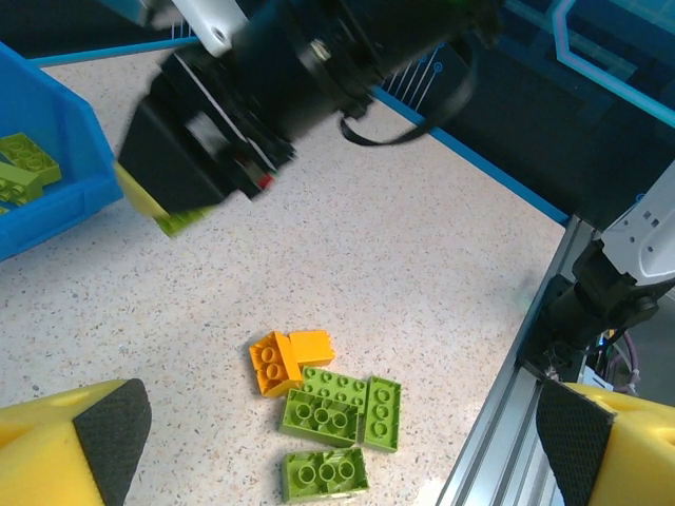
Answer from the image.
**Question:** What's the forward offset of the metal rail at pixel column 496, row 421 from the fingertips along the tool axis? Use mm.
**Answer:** 230 mm

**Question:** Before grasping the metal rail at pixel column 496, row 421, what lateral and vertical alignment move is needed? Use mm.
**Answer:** right by 158 mm, down by 272 mm

